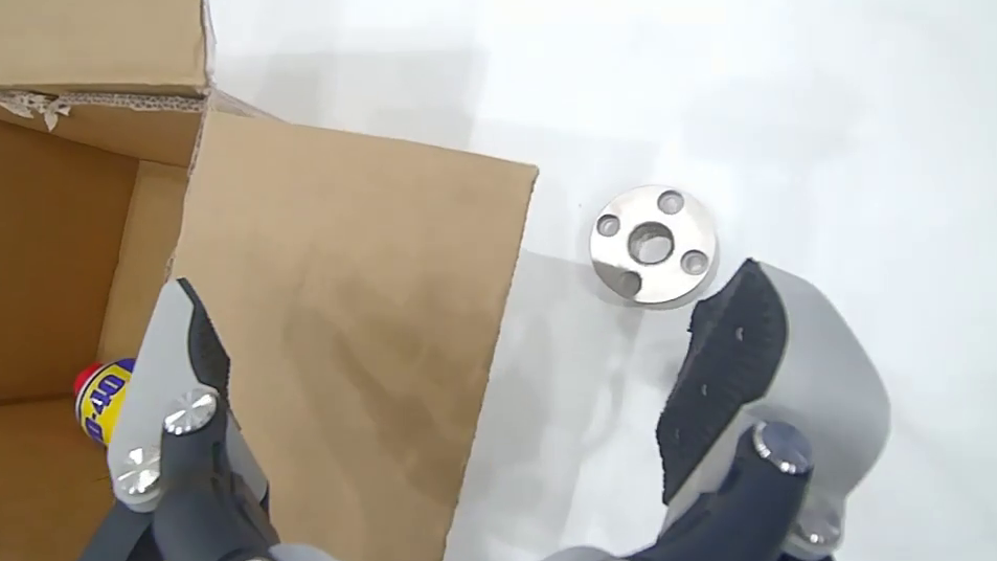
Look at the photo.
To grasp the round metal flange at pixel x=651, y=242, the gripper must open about 59 millimeters.
